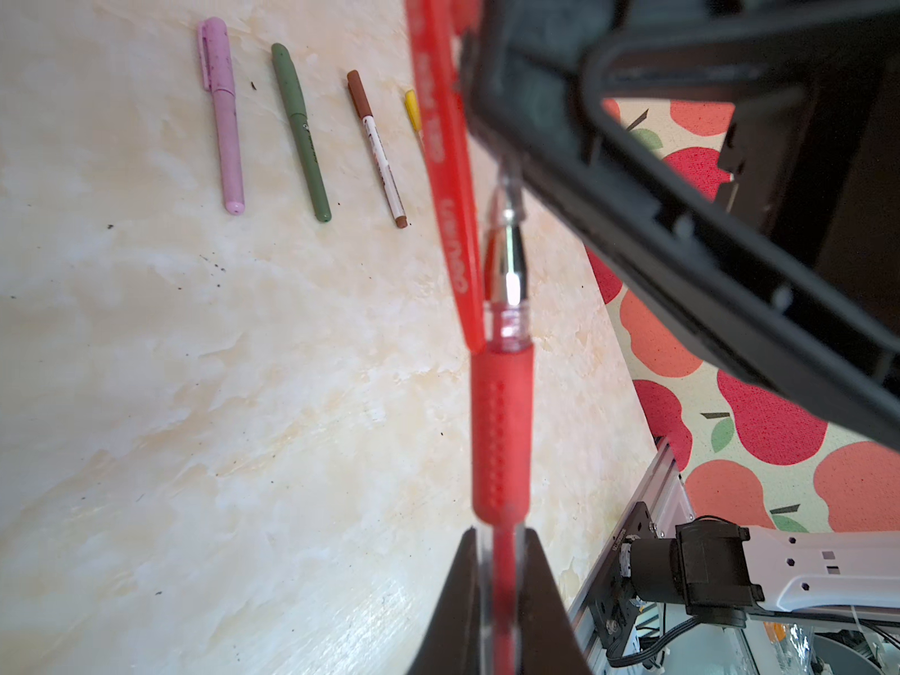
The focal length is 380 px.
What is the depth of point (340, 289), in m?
0.287
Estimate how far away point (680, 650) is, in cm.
51.8
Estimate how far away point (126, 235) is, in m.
0.199
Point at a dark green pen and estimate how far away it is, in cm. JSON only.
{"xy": [283, 62], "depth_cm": 29.5}
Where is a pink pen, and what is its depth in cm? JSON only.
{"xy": [215, 57], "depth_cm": 25.5}
